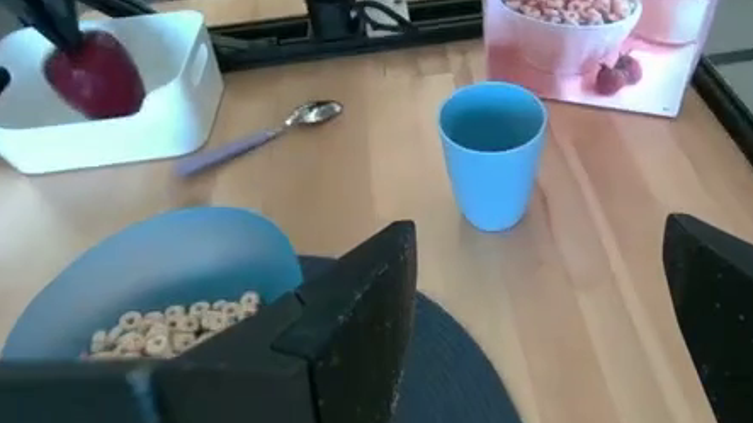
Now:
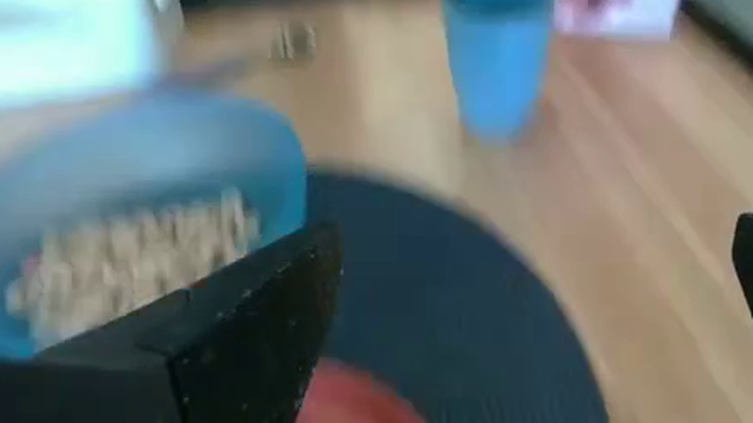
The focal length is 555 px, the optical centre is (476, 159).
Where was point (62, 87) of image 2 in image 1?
[115, 155]
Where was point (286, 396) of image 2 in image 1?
on the gripper
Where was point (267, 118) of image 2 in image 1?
[276, 231]
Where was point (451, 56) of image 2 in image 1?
[446, 165]
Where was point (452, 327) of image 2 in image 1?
out of view
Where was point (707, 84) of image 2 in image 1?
[705, 176]
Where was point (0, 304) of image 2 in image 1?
hidden
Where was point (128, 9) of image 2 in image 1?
[168, 93]
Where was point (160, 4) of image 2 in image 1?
[199, 77]
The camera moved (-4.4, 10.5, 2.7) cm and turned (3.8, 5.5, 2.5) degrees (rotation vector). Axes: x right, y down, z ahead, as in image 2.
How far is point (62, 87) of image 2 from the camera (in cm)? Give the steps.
Same point in image 1: (115, 155)
Lens distortion: small
Corrected for the turn = (115, 155) rotated by (-3.8, -5.5, -2.5) degrees = (34, 211)
Disparity in y = 211 - 87 = 124 px
Pixels from centre = 211 - 159 = 52 px
Depth = (focal length * move down - pixels from centre * move ahead) / disparity = (555 * 10.5 - 52 * 2.7) / 124 = (5827.5 - 140.4) / 124 = 5687.1 / 124 = 45.9 cm
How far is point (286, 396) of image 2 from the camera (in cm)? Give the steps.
Same point in image 1: it moves with the camera, so can't triangulate
Depth ≈ 8.4 cm
